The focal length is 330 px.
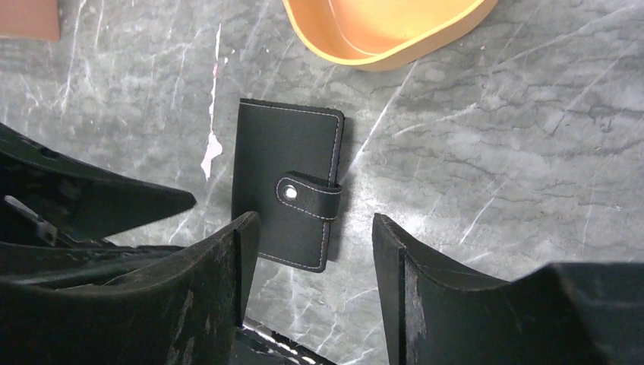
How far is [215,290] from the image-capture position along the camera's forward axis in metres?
0.092

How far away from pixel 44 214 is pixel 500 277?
0.255 metres

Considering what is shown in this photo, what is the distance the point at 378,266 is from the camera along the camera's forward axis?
131 mm

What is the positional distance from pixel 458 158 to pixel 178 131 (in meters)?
0.212

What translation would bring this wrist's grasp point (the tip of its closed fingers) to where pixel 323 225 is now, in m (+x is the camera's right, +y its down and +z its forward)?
(0.003, 0.009, 0.056)

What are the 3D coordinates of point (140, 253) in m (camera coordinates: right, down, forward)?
(-0.094, 0.037, 0.165)

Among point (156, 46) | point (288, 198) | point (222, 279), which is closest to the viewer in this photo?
point (222, 279)

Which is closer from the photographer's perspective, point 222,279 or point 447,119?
point 222,279

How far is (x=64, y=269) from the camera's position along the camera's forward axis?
0.139m

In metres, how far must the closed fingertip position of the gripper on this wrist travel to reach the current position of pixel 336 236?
0.074

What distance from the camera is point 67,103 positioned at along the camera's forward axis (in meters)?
0.323

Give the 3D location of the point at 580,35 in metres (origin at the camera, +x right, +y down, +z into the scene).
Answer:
(0.114, -0.066, 0.147)

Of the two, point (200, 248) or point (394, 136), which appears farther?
point (394, 136)

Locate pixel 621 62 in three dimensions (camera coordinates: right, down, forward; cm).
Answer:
(12.9, -5.2, 14.3)

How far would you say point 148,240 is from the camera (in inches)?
12.07

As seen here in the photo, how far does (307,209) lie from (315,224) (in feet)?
0.036

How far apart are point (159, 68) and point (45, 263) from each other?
0.583ft

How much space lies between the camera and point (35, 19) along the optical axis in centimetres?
29.4

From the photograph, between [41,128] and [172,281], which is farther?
[41,128]

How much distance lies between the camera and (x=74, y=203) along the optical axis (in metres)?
0.184

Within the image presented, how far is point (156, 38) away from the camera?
258 millimetres

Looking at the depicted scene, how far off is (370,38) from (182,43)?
15.0 centimetres

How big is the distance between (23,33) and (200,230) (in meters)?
0.239

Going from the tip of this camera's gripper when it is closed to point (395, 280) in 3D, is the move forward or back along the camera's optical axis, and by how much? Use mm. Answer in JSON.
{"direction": "back", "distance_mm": 51}

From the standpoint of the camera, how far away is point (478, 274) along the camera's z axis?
78 millimetres

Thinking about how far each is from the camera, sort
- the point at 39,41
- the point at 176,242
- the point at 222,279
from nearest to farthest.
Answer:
the point at 222,279
the point at 176,242
the point at 39,41

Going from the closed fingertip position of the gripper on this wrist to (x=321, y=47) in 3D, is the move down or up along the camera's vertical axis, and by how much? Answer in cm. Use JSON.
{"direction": "up", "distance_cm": 8.3}
